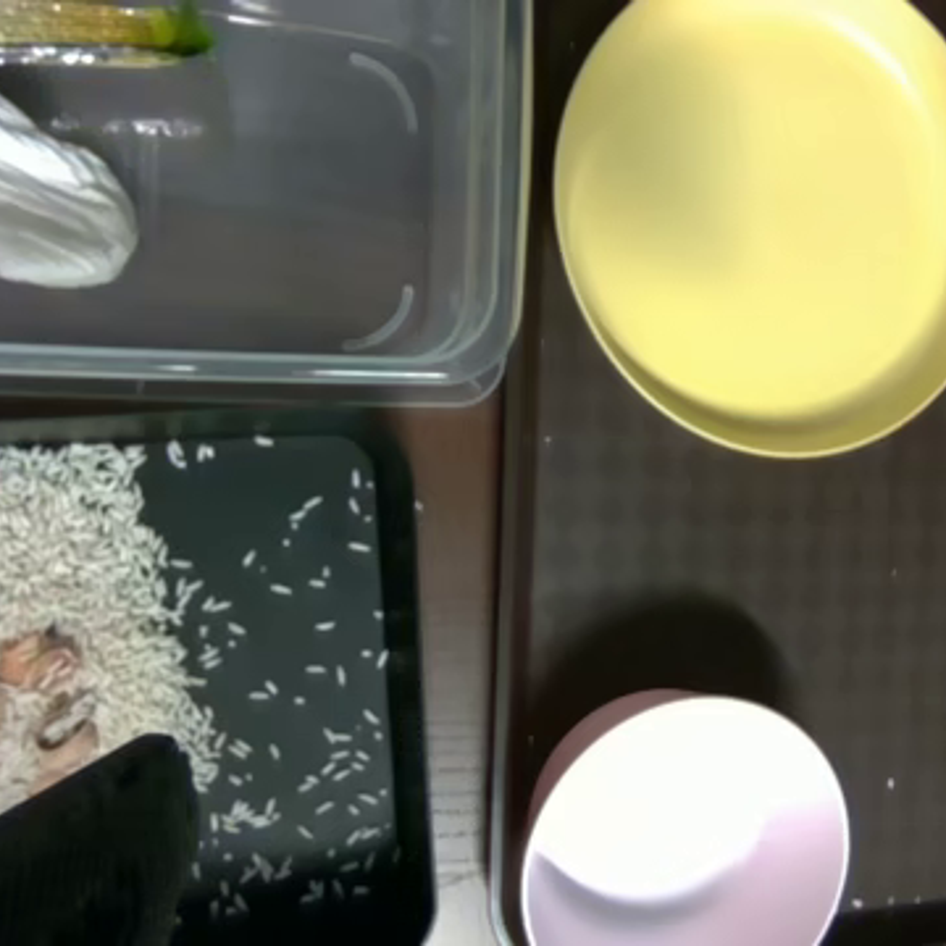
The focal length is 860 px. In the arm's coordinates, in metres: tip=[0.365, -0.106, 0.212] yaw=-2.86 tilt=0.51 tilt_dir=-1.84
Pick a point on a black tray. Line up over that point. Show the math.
Black tray: at (224, 500)
Where the gripper would land: (396, 549)
Error right in the image: about -0.057 m
Error up in the image: about 0.018 m
Image right, in the arm's axes = (cos(yaw), sin(yaw)) = (cos(-2.86), sin(-2.86)) = (-0.961, -0.278)
Image up, in the arm's axes = (-sin(yaw), cos(yaw)) = (0.278, -0.961)
Move = error right * image right + error up * image up = -0.057 * (-0.961, -0.278) + 0.018 * (0.278, -0.961) = (0.060, -0.001) m
New position = tip + move = (0.365, -0.106) + (0.060, -0.001) = (0.425, -0.107) m
Length of the move = sqrt(0.060^2 + (-0.001)^2) = 0.060 m
Lined up already (within 0.02 m)? 0.060 >= 0.02, so no
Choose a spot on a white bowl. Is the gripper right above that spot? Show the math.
White bowl: at (689, 829)
Where the gripper would land: (396, 549)
Error right in the image: about 0.113 m
Error up in the image: about -0.111 m
Image right, in the arm's axes = (cos(yaw), sin(yaw)) = (cos(-2.86), sin(-2.86)) = (-0.961, -0.278)
Image up, in the arm's axes = (-sin(yaw), cos(yaw)) = (0.278, -0.961)
Move = error right * image right + error up * image up = 0.113 * (-0.961, -0.278) + (-0.111) * (0.278, -0.961) = (-0.139, 0.075) m
New position = tip + move = (0.365, -0.106) + (-0.139, 0.075) = (0.226, -0.031) m
Length of the move = sqrt((-0.139)^2 + 0.075^2) = 0.158 m
Lined up (within 0.02 m)? 0.158 >= 0.02, so no
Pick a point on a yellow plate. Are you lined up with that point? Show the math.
Yellow plate: at (779, 172)
Where the gripper would land: (396, 549)
Error right in the image: about 0.145 m
Error up in the image: about 0.146 m
Image right, in the arm's axes = (cos(yaw), sin(yaw)) = (cos(-2.86), sin(-2.86)) = (-0.961, -0.278)
Image up, in the arm's axes = (-sin(yaw), cos(yaw)) = (0.278, -0.961)
Move = error right * image right + error up * image up = 0.145 * (-0.961, -0.278) + 0.146 * (0.278, -0.961) = (-0.099, -0.181) m
New position = tip + move = (0.365, -0.106) + (-0.099, -0.181) = (0.266, -0.287) m
Length of the move = sqrt((-0.099)^2 + (-0.181)^2) = 0.206 m
Lined up (within 0.02 m)? 0.206 >= 0.02, so no
